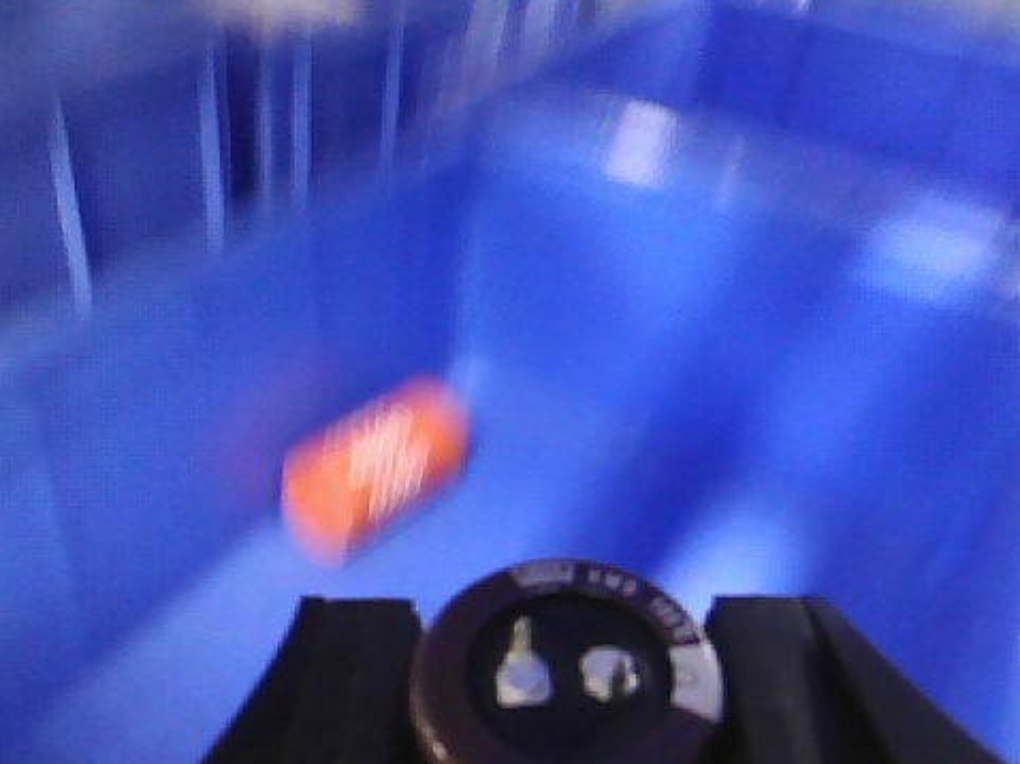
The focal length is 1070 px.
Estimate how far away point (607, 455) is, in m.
0.559
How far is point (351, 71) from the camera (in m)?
0.627
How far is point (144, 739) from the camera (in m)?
0.395
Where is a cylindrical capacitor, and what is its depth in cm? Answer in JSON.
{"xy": [564, 688], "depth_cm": 9.4}
